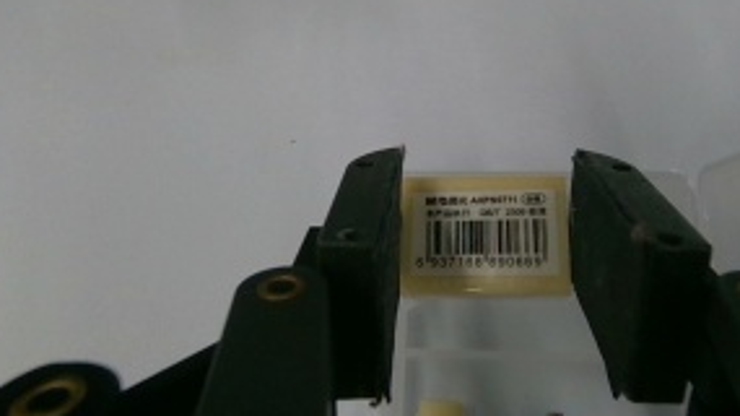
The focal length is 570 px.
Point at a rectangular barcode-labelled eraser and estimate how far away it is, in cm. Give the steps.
Location: (486, 222)
Opposite edges: (485, 178), (485, 295)
Apparent size = 295 − 178 = 117 px
Physical size ≈ 1.9 cm
Depth = focal length × physical size / apparent size = 570 × 1.9 / 117 = 9.3 cm
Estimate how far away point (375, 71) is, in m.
0.175
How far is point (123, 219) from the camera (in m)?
0.164
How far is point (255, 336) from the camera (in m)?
0.054
